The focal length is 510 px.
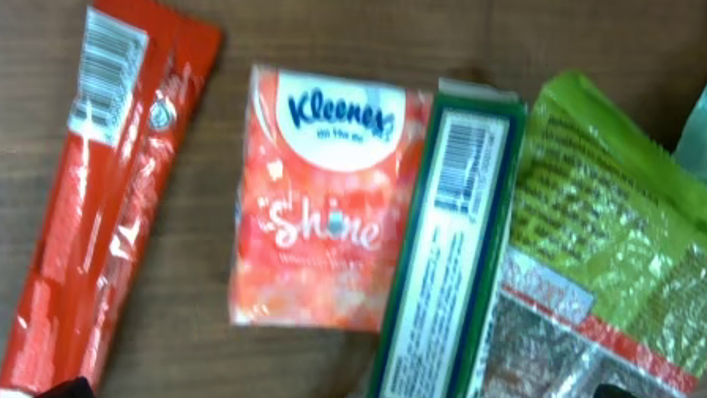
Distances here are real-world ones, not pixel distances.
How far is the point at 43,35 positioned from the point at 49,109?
0.021 meters

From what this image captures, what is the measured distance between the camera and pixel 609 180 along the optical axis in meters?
0.166

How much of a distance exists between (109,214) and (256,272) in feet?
0.148

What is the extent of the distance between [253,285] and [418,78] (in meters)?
0.088

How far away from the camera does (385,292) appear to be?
15.2 cm

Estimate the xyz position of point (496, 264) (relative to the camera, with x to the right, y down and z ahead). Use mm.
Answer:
(38, 18, 138)

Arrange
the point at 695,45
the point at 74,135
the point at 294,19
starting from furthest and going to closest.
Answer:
the point at 695,45
the point at 294,19
the point at 74,135

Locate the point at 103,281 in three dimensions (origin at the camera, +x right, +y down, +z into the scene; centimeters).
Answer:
(-7.3, 2.4, 14.6)

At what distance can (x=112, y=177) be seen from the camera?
0.469 ft

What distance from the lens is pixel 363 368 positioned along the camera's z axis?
18.8cm

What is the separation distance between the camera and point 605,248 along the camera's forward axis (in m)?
0.172

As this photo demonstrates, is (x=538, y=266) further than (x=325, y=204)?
Yes

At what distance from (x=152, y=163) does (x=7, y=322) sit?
2.69 inches

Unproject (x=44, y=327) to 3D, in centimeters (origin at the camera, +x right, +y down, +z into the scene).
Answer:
(-9.0, 3.7, 14.4)

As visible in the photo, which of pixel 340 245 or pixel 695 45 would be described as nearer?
pixel 340 245

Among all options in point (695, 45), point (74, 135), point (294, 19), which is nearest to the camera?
point (74, 135)

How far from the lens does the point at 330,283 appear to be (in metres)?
0.149

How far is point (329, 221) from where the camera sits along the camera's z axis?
14.5cm

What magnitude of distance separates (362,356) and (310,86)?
0.102m

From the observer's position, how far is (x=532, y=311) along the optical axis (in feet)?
0.568

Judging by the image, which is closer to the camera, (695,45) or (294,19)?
(294,19)

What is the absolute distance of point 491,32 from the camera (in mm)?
181
